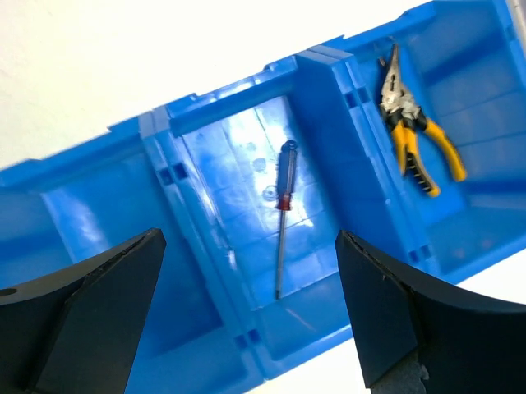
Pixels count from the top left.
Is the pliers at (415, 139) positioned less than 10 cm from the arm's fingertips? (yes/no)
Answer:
No.
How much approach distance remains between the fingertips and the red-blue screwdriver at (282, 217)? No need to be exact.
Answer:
5 in.
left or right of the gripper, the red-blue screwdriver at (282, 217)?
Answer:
Right.
